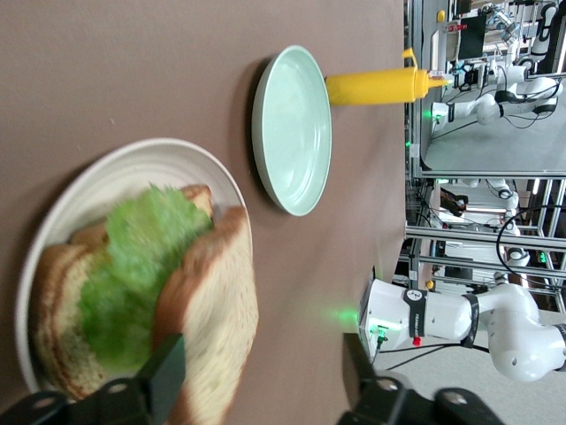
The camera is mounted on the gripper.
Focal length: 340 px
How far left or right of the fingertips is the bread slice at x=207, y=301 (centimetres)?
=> 3.3cm left
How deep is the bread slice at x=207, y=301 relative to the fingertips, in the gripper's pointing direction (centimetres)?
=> around 2.6cm
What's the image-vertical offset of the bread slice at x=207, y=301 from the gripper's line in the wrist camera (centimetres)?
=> 1.3cm up
